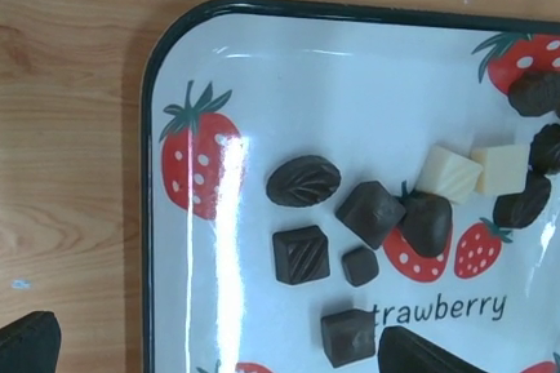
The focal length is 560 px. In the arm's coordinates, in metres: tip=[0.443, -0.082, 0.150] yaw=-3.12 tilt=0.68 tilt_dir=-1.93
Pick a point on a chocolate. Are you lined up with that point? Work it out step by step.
Chocolate: pixel (306, 180)
Going straight down, the gripper lands at: (146, 237)
Error right in the picture ≈ 0.077 m
Error up in the picture ≈ 0.026 m
Picture right, in the arm's axes = (cos(yaw), sin(yaw)) = (cos(-3.12), sin(-3.12)) = (-1.000, -0.022)
Picture up, in the arm's axes = (-sin(yaw), cos(yaw)) = (0.022, -1.000)
Move = error right · picture right + error up · picture up = 0.077 · (-1.000, -0.022) + 0.026 · (0.022, -1.000) = (-0.076, -0.028) m
Goal = tip + move = (0.443, -0.082) + (-0.076, -0.028) = (0.367, -0.110) m
Distance to move = √((-0.076)² + (-0.028)²) = 0.081 m
Lined up (within 0.02 m)? 0.081 ≥ 0.02, so no
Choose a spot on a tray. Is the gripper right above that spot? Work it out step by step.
Tray: pixel (340, 80)
Going straight down, the gripper lands at: (146, 237)
Error right in the picture ≈ 0.097 m
Error up in the picture ≈ 0.074 m
Picture right, in the arm's axes = (cos(yaw), sin(yaw)) = (cos(-3.12), sin(-3.12)) = (-1.000, -0.022)
Picture up, in the arm's axes = (-sin(yaw), cos(yaw)) = (0.022, -1.000)
Move = error right · picture right + error up · picture up = 0.097 · (-1.000, -0.022) + 0.074 · (0.022, -1.000) = (-0.095, -0.076) m
Goal = tip + move = (0.443, -0.082) + (-0.095, -0.076) = (0.348, -0.158) m
Distance to move = √((-0.095)² + (-0.076)²) = 0.122 m
Lined up (within 0.02 m)? 0.122 ≥ 0.02, so no
